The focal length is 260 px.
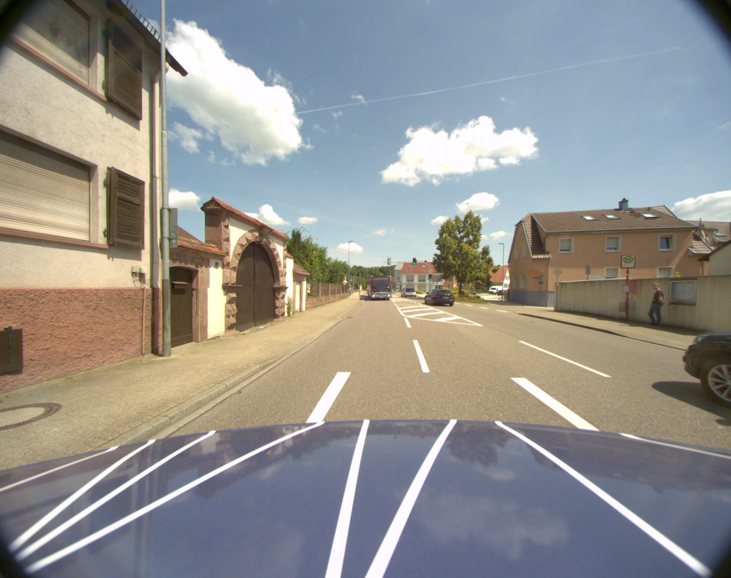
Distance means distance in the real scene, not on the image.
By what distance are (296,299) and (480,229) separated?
26.1m

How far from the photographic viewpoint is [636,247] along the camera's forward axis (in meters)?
22.5

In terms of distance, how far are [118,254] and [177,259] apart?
1.52 meters

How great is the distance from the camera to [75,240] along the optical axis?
436cm

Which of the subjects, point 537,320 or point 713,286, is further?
point 537,320

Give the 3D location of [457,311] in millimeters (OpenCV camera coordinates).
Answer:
(6223, 1348, 17548)

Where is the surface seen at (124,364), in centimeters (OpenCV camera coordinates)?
(-469, 139, 496)

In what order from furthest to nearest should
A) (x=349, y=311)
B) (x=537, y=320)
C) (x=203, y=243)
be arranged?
1. (x=349, y=311)
2. (x=537, y=320)
3. (x=203, y=243)

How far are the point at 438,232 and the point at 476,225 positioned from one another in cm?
496

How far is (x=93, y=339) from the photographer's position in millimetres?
4431

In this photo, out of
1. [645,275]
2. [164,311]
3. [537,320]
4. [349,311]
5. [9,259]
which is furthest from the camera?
[645,275]

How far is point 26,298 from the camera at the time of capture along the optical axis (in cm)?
365

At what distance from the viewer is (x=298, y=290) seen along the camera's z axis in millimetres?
14942

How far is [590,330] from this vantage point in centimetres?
1017

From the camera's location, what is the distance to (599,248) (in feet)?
76.0

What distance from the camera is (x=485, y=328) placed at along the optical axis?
10.4 meters

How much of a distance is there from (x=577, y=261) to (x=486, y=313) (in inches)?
565

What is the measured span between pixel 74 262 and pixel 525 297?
3093 cm

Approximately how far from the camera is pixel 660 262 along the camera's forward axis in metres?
22.1

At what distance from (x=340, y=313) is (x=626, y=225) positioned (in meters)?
26.9

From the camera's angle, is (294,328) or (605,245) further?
(605,245)

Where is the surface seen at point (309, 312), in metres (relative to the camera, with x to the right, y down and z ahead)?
(-3.60, 1.30, 16.05)

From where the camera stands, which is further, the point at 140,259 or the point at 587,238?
the point at 587,238
